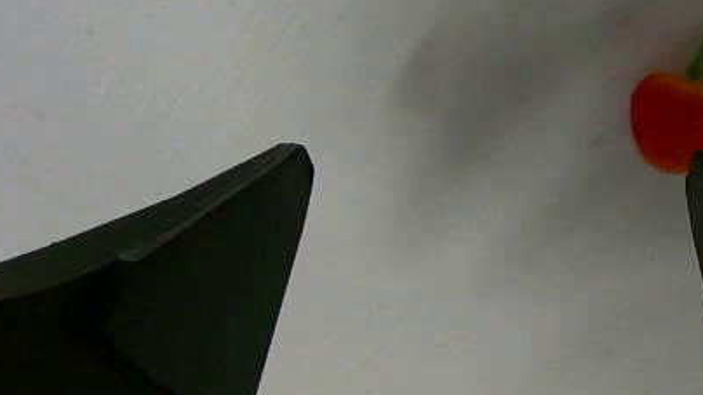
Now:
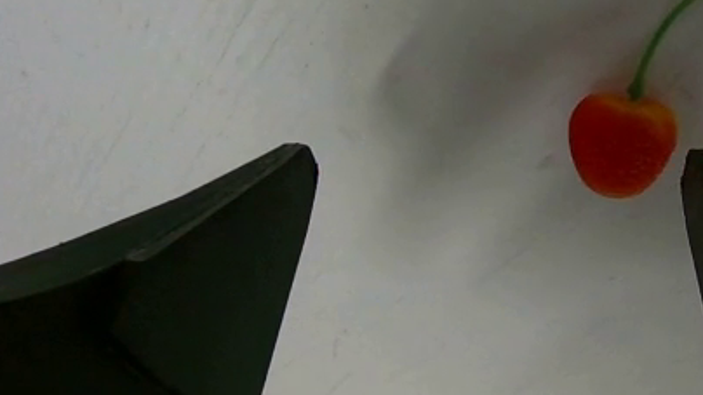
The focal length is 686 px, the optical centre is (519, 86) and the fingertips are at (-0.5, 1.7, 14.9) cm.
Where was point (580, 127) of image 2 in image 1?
[641, 104]
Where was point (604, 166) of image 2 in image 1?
[664, 142]
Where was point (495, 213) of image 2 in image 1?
[539, 191]
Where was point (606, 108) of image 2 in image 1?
[667, 87]
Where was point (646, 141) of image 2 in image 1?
out of view
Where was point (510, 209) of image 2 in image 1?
[556, 187]
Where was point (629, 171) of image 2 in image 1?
[688, 148]
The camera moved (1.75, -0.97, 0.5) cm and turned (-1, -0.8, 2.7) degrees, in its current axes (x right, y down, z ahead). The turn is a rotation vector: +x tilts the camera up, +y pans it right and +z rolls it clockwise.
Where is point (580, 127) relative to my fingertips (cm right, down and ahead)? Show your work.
Match in image 1: (641, 104)
Lens distortion: small
Without the rotation = (641, 104) rotated by (1, 0.8, -2.7) degrees = (651, 86)
Disparity in x = 651 - 580 = 71 px
Pixels from centre = 651 - 519 = 132 px
Depth = (focal length * move right - pixels from centre * move ahead) / disparity = (686 * 1.75 - 132 * 0.5) / 71 = (1200.5 - 66) / 71 = 1134.5 / 71 = 16.0 cm
Right of the camera = (x - centre x) * depth / focal length = (580 - 519) * 16.0 / 686 = 1.4 cm
Down from the camera = (y - centre y) * depth / focal length = (127 - 86) * 16.0 / 686 = 1.0 cm
From the fingertips = (right, down, depth) - fingertips = (1.4, 1.0, 16.0) - (-0.5, 1.7, 14.9) = (1.9, -0.7, 1.1) cm
Between the fingers? maybe
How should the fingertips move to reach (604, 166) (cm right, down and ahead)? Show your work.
Match in image 1: (664, 142)
Lens distortion: small
Without the rotation = (664, 142) rotated by (1, 0.8, -2.7) degrees = (676, 123)
Disparity in x = 676 - 604 = 72 px
Pixels from centre = 676 - 519 = 157 px
Depth = (focal length * move right - pixels from centre * move ahead) / disparity = (686 * 1.75 - 157 * 0.5) / 72 = (1200.5 - 78.5) / 72 = 1122 / 72 = 15.6 cm
Right of the camera = (x - centre x) * depth / focal length = (604 - 519) * 15.6 / 686 = 1.9 cm
Down from the camera = (y - centre y) * depth / focal length = (166 - 86) * 15.6 / 686 = 1.8 cm
From the fingertips = (right, down, depth) - fingertips = (1.9, 1.8, 15.6) - (-0.5, 1.7, 14.9) = (2.4, 0.1, 0.7) cm
Between the fingers? maybe
